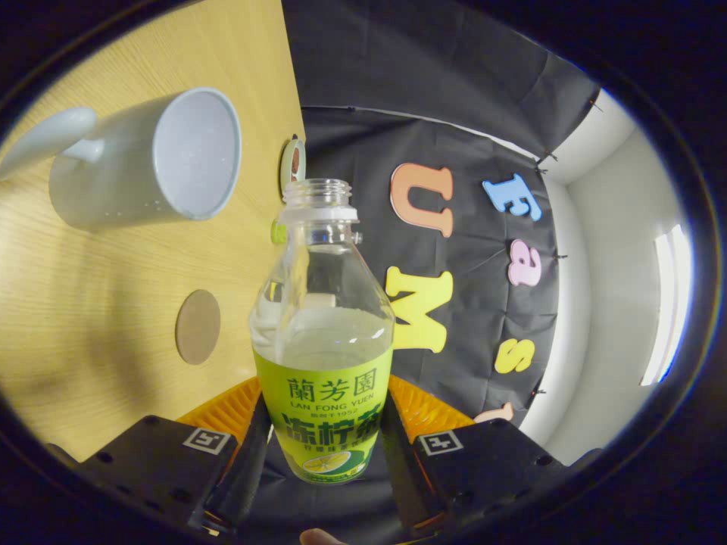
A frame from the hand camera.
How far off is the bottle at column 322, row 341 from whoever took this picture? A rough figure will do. 8 centimeters or so.
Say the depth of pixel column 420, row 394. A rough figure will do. It's about 11 centimeters away.
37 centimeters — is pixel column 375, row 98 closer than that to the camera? nope
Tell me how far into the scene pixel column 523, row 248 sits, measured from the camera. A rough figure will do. The depth is 95 centimeters.
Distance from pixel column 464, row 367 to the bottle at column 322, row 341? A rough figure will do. About 99 centimeters, straight-line.
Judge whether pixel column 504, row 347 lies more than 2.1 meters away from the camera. nope
